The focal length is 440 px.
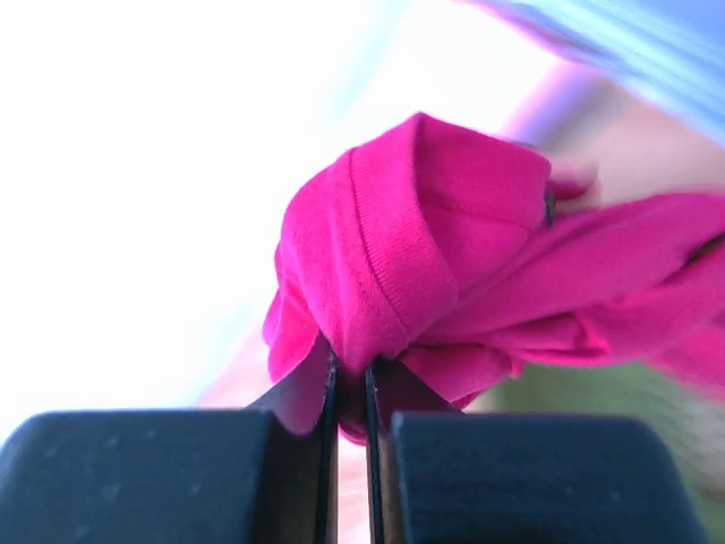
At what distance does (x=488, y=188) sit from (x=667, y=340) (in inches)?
3.77

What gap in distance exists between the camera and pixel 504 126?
0.51m

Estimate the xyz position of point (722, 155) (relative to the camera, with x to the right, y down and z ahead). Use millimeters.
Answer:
(344, -108, 409)

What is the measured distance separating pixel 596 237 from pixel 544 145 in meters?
0.40

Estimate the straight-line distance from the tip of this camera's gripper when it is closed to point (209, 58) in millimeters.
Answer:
444

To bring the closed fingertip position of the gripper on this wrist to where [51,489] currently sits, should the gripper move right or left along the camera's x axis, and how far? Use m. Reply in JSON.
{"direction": "left", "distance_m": 0.021}

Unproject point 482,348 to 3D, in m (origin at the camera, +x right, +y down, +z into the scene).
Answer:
(0.043, 0.027, 0.151)

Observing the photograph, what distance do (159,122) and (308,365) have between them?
506 mm

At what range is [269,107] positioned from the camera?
1.746 ft

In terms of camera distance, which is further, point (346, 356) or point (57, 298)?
point (57, 298)

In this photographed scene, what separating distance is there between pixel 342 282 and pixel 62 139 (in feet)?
1.72

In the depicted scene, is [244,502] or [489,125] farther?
[489,125]

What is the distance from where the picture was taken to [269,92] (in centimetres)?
52.2

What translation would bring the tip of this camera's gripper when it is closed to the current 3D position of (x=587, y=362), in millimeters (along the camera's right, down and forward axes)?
(82, 12, 5)

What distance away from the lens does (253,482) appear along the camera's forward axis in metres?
0.03

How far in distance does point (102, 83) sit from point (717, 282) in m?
0.54

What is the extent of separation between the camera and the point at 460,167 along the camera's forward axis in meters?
0.12

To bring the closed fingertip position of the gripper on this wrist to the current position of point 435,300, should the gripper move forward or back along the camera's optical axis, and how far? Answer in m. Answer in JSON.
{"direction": "back", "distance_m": 0.044}

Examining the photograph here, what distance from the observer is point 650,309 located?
0.15m

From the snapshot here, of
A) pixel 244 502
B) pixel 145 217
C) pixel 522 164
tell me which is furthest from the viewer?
pixel 145 217

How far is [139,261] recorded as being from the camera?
632 millimetres

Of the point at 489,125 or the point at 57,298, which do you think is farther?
the point at 57,298

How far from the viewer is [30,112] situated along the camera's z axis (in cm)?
45.2

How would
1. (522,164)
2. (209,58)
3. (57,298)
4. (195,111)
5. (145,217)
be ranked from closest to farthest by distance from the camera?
(522,164)
(209,58)
(195,111)
(145,217)
(57,298)

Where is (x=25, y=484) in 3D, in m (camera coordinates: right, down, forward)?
(-0.024, 0.015, 0.031)

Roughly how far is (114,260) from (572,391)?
0.60 metres

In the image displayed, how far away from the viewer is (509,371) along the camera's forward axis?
161mm
